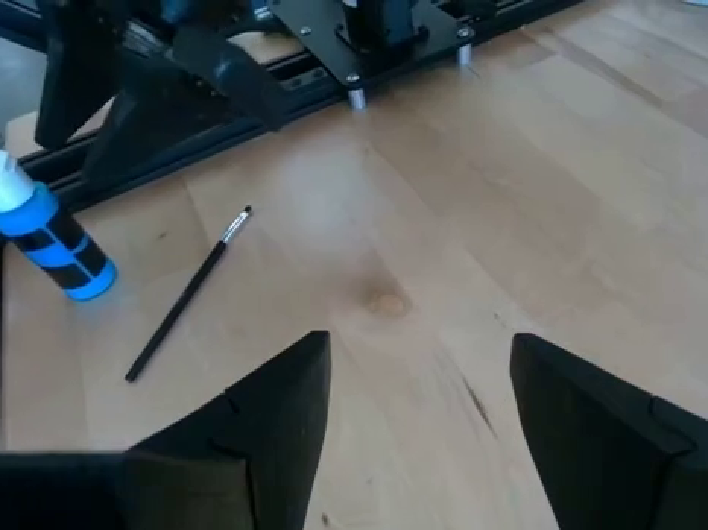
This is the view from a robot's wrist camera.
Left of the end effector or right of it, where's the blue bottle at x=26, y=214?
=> The lateral correction needed for the blue bottle at x=26, y=214 is to the left.
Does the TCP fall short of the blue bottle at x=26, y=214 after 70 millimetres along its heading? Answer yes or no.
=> yes
